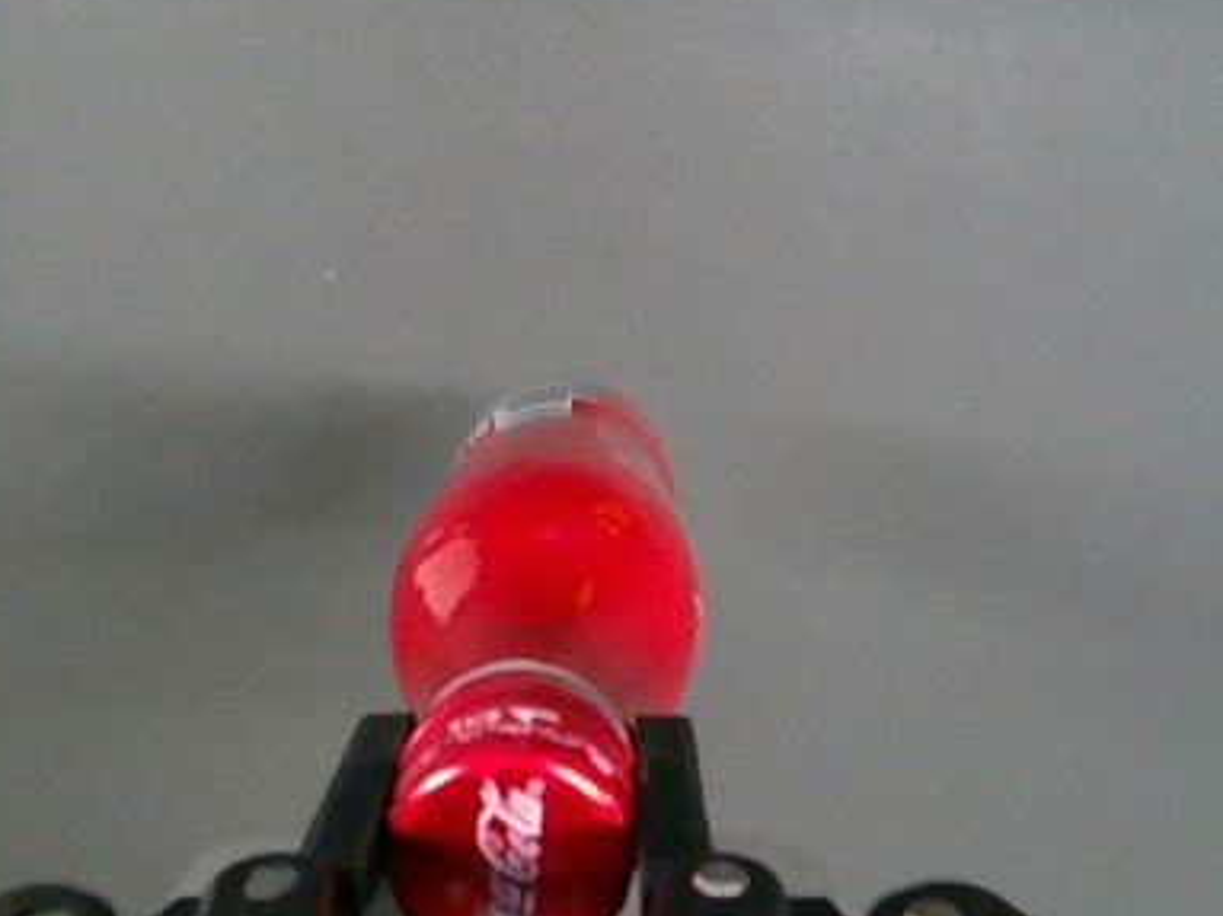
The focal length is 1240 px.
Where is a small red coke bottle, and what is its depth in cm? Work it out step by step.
Pixel: (547, 585)
Edge pixels: (400, 678), (688, 678)
Span in the image = 688 - 400 = 288 px
Actual span ≈ 4.4 cm
Distance from the camera = focal length × actual span / span in the image = 1240 × 4.4 / 288 = 18.9 cm
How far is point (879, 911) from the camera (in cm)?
10.2
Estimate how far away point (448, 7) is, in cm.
43.7
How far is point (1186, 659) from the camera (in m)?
0.495
